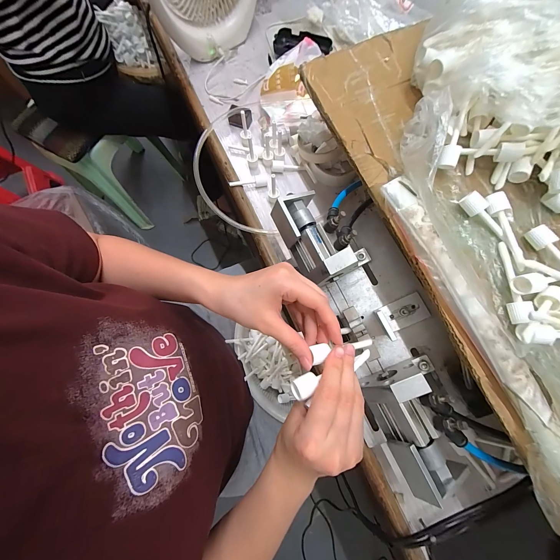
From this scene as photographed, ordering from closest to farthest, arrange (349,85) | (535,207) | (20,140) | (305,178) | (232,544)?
(232,544)
(535,207)
(349,85)
(305,178)
(20,140)

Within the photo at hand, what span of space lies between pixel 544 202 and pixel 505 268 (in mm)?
93

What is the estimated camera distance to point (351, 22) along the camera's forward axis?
43.9cm

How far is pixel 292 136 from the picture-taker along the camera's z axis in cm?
44.3

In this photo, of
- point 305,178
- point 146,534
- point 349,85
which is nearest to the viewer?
point 146,534

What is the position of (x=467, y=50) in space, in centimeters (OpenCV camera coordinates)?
(18.3, -22.4, 24.4)

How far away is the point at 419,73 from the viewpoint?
293 mm

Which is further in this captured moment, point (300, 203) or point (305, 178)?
point (305, 178)

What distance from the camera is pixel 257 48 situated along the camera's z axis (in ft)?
1.679

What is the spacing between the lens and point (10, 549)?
12.0 centimetres

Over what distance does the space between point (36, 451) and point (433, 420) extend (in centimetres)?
33.1

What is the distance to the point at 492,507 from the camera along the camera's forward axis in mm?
321

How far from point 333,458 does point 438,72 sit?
39.2cm

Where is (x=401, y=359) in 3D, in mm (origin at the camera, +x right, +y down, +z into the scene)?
(159, 104, 328)

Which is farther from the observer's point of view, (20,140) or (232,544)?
(20,140)

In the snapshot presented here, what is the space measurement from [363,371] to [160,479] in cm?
25.7

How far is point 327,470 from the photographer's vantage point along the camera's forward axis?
19.5 centimetres

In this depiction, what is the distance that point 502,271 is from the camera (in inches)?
10.05

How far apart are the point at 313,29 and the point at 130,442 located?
0.719 meters

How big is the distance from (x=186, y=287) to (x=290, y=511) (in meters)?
0.241

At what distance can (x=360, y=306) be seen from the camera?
350mm

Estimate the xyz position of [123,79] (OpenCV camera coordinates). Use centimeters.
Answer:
(-46.2, -59.2, 73.7)
